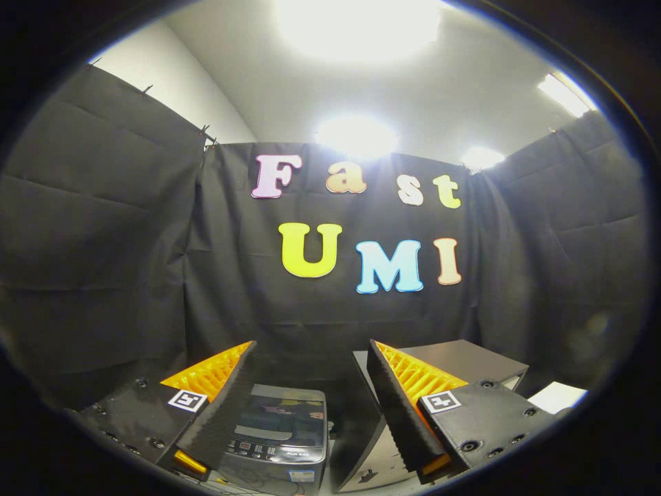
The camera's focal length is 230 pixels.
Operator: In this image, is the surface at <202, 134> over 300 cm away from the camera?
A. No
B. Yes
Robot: A.
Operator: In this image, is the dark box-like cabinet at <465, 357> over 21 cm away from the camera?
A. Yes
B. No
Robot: A.
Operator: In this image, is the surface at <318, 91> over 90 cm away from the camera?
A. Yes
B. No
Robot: A.
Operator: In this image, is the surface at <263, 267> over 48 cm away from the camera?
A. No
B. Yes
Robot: B.
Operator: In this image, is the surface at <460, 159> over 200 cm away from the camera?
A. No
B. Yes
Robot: B.
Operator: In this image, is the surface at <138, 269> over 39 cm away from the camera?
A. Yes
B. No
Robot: A.
